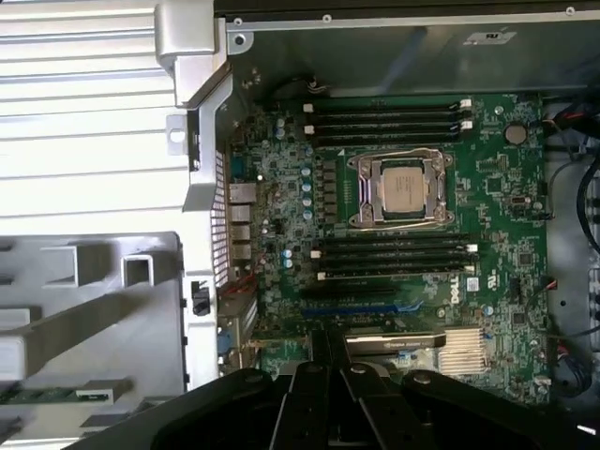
For the case wall at (202,234) versus the point at (341,43), closer to the camera is the case wall at (202,234).
The Euclidean distance from the motherboard at (497,197) to the grey holder at (95,319) measures 0.394 m.
In this image, the depth of the motherboard at (497,197) is roughly 0.357 m.
The point at (407,47) lies at roughly 0.255 m from the camera.
The scene depth at the point at (69,44) is 0.378 m.
The depth of the point at (125,371) is 0.374 m.
Relative to the camera, the grey holder at (95,319) sits at a depth of 0.329 m.
